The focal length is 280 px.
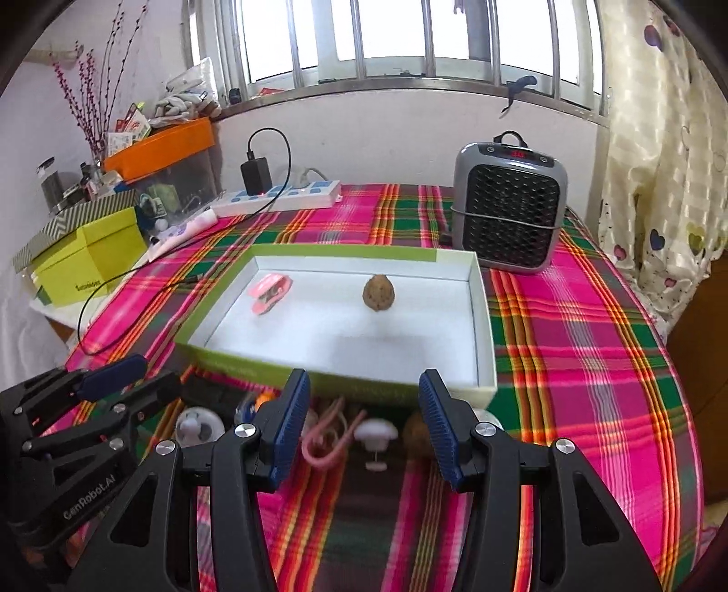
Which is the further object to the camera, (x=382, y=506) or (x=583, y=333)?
(x=583, y=333)

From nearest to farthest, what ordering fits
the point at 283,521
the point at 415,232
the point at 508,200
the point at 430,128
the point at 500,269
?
the point at 283,521
the point at 508,200
the point at 500,269
the point at 415,232
the point at 430,128

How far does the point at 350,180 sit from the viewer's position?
573mm

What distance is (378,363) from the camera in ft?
0.676

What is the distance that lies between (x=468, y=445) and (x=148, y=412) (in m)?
0.146

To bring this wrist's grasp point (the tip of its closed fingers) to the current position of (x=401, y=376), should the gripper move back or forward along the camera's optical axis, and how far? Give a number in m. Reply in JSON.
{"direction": "forward", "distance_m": 0.066}

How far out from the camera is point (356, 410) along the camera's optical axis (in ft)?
0.572

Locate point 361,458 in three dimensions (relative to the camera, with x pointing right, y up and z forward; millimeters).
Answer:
(0, -94, 154)

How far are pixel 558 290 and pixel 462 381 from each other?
0.170 meters

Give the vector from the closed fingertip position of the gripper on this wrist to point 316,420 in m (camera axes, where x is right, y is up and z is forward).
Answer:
(-0.029, -0.034, 0.030)

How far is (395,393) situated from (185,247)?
0.421m

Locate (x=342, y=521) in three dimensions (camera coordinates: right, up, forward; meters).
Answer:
(-0.011, -0.122, 0.124)

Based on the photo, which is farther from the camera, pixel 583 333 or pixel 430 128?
pixel 430 128

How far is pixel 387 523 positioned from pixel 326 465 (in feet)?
0.163

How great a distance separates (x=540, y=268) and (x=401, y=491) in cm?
24.8

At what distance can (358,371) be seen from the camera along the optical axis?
202 millimetres

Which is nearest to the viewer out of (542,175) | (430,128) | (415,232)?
(542,175)

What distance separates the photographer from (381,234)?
1.149ft

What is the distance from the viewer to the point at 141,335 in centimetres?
25.0

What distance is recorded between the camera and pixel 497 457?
6.3 cm

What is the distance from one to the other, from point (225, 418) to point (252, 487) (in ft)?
0.396

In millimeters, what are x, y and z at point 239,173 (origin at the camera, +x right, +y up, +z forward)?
(-307, 329, 596)

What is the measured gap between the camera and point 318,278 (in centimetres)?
28.7

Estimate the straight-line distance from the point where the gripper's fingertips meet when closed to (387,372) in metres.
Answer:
0.073

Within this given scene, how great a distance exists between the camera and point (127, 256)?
14.66 inches

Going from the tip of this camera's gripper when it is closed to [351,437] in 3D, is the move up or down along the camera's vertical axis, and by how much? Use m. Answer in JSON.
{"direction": "down", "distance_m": 0.041}

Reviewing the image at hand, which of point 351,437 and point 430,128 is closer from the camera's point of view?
point 351,437
